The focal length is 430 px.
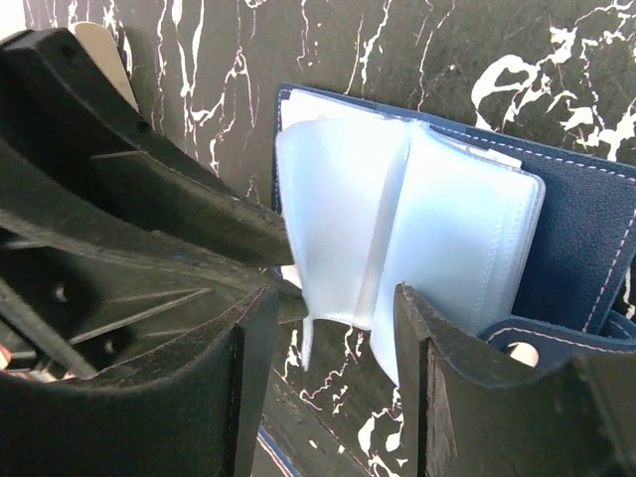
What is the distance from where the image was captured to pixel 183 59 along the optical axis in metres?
0.277

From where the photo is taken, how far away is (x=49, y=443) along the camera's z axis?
41mm

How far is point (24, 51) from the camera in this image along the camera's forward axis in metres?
0.142

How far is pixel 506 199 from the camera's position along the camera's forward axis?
0.118 m

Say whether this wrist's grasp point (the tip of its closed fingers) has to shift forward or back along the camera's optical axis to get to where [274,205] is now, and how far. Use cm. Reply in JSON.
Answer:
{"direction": "forward", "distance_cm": 8.8}

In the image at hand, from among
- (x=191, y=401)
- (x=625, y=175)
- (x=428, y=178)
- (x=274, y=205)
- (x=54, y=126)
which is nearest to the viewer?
(x=191, y=401)

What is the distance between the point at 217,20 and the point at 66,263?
0.529ft

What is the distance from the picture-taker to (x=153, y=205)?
17.3cm

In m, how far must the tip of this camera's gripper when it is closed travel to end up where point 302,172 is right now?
0.043

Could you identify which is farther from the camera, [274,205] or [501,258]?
[274,205]

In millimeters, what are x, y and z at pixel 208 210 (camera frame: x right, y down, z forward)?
(-42, -11, 171)

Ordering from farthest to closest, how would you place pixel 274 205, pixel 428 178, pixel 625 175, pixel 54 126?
pixel 274 205 > pixel 54 126 > pixel 428 178 > pixel 625 175

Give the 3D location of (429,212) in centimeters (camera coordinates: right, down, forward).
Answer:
(3.6, -0.8, 13.6)

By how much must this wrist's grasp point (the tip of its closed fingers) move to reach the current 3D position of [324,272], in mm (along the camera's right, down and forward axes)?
(-3, -6, 10)

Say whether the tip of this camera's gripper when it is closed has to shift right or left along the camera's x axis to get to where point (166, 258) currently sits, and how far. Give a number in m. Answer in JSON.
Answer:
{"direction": "left", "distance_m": 0.053}

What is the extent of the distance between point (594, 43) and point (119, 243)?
0.148 metres

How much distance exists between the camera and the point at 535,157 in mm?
125

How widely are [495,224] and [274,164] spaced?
0.138 m

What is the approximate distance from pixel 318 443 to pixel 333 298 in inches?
5.86

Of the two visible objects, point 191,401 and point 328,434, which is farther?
point 328,434

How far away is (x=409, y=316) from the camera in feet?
0.349

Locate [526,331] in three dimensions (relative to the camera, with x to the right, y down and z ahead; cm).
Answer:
(5.5, 2.5, 10.9)

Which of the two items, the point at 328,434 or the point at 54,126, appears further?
the point at 328,434

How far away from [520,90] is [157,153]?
0.420 ft

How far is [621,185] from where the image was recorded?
111 mm

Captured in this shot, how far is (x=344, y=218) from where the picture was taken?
15.3 cm
